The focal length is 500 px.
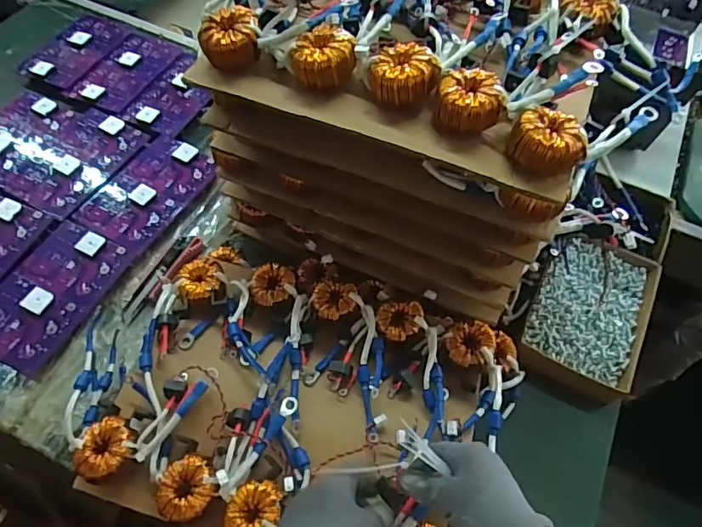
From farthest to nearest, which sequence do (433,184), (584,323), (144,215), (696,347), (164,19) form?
(164,19)
(696,347)
(144,215)
(584,323)
(433,184)

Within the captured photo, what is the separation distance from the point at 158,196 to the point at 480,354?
1.691 feet

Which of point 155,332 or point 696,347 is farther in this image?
point 696,347

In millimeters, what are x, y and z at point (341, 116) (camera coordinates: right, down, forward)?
(-10, -145, 494)

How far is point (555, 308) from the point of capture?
0.663 meters

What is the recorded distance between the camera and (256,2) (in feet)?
1.820

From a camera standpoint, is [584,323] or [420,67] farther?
[584,323]

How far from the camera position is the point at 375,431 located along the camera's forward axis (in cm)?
54.7

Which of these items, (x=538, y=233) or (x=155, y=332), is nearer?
(x=538, y=233)

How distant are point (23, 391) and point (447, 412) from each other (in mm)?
514

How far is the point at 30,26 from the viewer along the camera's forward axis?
1035mm

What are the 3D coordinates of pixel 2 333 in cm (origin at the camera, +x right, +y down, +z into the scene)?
(-44.6, 9.0, 64.1)

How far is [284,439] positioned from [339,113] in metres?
0.343

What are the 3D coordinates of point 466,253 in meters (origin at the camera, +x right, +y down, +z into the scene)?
(0.130, -0.011, 0.564)

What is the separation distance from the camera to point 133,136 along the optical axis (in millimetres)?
823

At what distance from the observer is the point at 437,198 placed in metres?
0.517

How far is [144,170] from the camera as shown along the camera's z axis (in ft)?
2.566

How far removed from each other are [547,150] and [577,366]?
1.063 ft

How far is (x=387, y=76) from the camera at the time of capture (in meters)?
0.461

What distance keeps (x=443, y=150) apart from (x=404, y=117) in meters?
0.054

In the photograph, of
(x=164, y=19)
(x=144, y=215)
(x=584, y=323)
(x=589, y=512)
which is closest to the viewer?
(x=589, y=512)

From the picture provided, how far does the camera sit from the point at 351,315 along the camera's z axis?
2.031 feet

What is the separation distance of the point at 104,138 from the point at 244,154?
36.2cm
